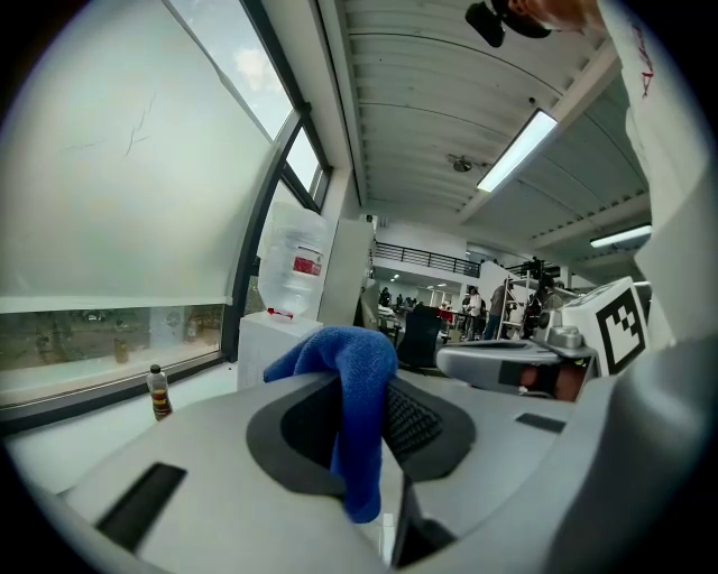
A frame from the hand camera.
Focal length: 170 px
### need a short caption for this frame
Gripper with blue cloth in a busy workspace

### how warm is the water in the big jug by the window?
Can't tell the water's temperature from a photo.

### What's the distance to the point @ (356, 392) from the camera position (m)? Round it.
roughly 0.1 m

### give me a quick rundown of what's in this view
Fisheye view from a gripper, with a fuzzy blue cloth at its dark fingertips. A large water jug and a small bottle are on the left near the windows, and a white block with a black-and-white marker is on the right. Behind that is a big, busy indoor workspace with people, a railed upper level and strip lights on the ceiling.

